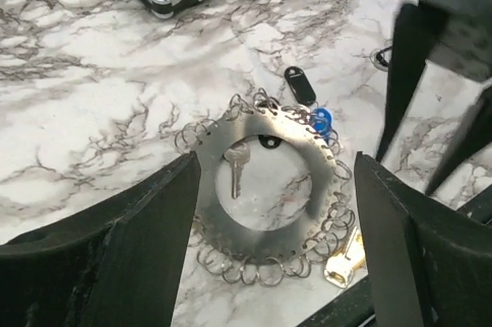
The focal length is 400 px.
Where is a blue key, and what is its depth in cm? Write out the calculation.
Pixel: (320, 119)
Edge pixels: (313, 111), (331, 130)
Apparent span = sqrt((331 - 313)^2 + (130 - 111)^2) = 26 px
Physical span: about 2.6 cm
Distance from the camera = focal length * physical span / apparent span = 400 * 2.6 / 26 = 40.0 cm
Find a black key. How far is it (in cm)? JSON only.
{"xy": [299, 83], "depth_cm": 41.4}
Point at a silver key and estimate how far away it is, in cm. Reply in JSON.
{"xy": [235, 170], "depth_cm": 35.5}
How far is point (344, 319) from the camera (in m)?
0.326
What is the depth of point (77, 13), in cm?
38.9
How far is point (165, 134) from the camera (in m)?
0.356
